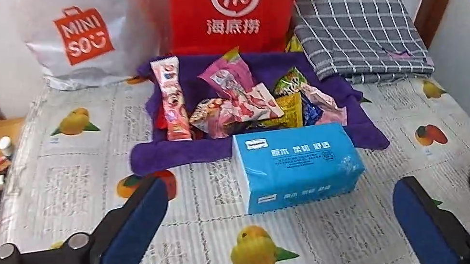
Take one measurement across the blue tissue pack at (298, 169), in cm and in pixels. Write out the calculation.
Actual span ≈ 10.0 cm
Edge pixels: (293, 128), (303, 203)
Span in pixels = √((303 - 293)² + (203 - 128)²) = 76 px
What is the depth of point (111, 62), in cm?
44.7
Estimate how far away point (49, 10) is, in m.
0.346
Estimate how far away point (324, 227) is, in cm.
34.9
